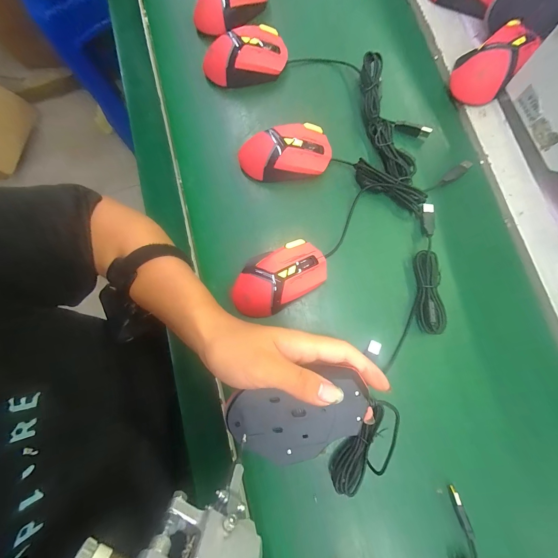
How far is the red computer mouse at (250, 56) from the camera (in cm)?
37.9
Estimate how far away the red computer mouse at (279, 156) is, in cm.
35.8
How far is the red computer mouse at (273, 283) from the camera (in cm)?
32.6
